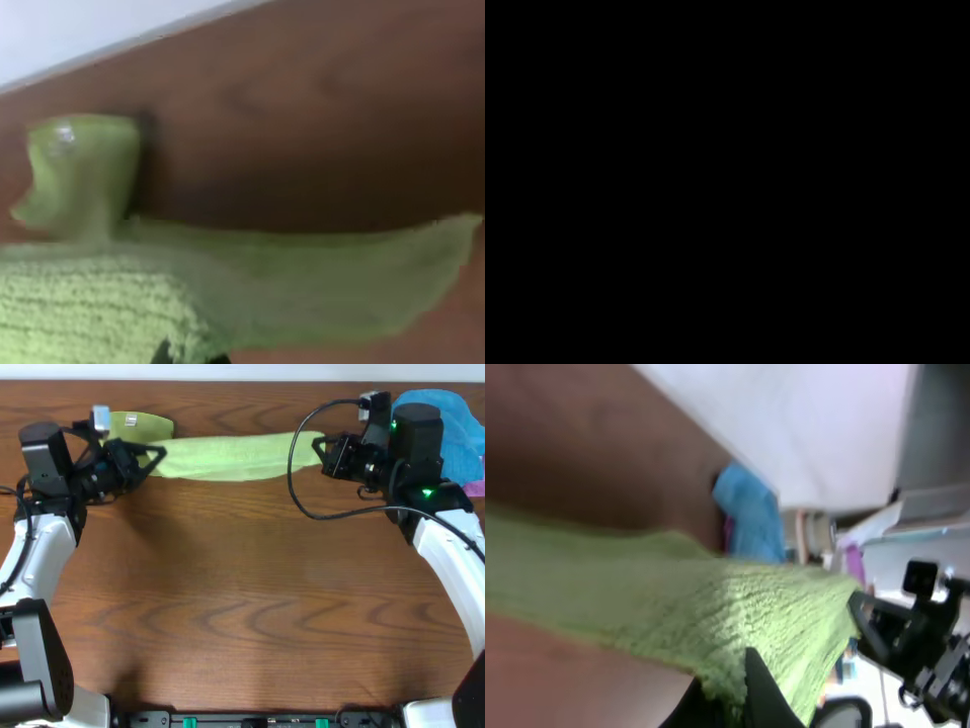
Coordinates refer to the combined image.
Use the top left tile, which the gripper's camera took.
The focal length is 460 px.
Looking at this photo, what's the depth of the spot at (x=278, y=154)?
A: 0.695 m
B: 0.206 m
C: 0.378 m

C

Which is farther from the spot the photo was taken from, the spot at (x=450, y=40) or the spot at (x=123, y=167)?
A: the spot at (x=123, y=167)
B: the spot at (x=450, y=40)

A

Which of the spot at (x=415, y=173) and the spot at (x=67, y=53) is the camera farther from?
A: the spot at (x=67, y=53)
B: the spot at (x=415, y=173)

A

Measure the straight-line distance from the spot at (x=67, y=53) to the spot at (x=415, y=173).
A: 1.440 m
B: 0.885 m
C: 2.342 m
D: 0.544 m

D

Give me the range from the camera to the spot at (x=215, y=215).
A: 0.199 m
B: 0.392 m

B

Quick one: depth of the spot at (x=307, y=143)?
A: 0.222 m
B: 0.367 m
C: 0.605 m

B

